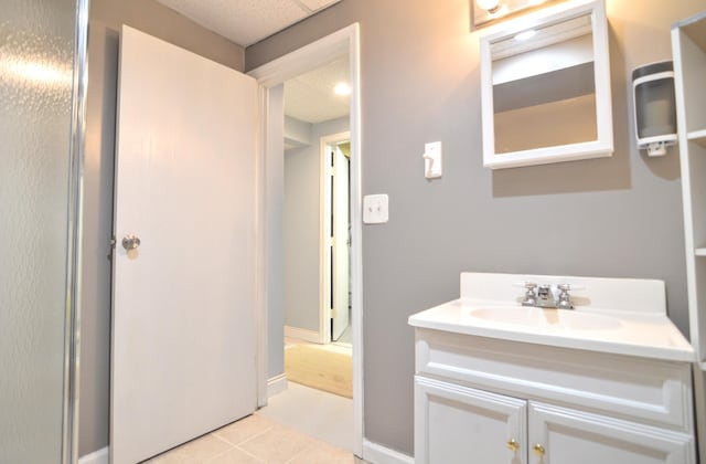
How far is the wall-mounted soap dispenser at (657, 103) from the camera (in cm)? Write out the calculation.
Edge pixels: (651, 63), (657, 156)
True size ≈ 26.6 cm
Size in the image = √((657 - 651)² + (156 - 63)²) = 93 px
Focal length ≈ 340 px
Distance from the camera = focal length × true size / size in the image = 340 × 26.6 / 93 = 97.2 cm
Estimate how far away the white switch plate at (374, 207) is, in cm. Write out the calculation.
Edge pixels: (375, 194), (375, 224)
True size ≈ 13.7 cm
Size in the image = 224 - 194 = 30 px
Distance from the camera = focal length × true size / size in the image = 340 × 13.7 / 30 = 155.3 cm
